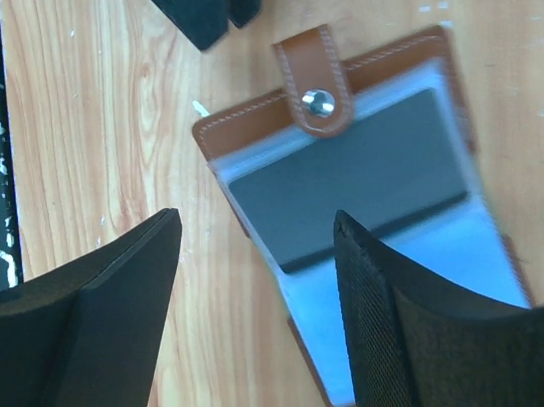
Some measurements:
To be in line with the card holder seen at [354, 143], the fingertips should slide 3.8 centimetres to the right.
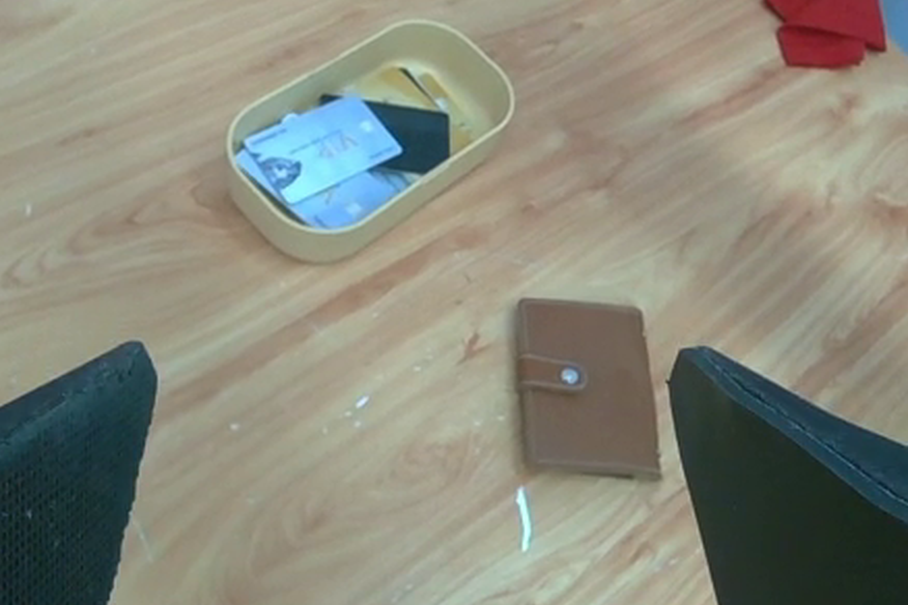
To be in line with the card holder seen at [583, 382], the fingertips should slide 9.4 centimetres to the right.
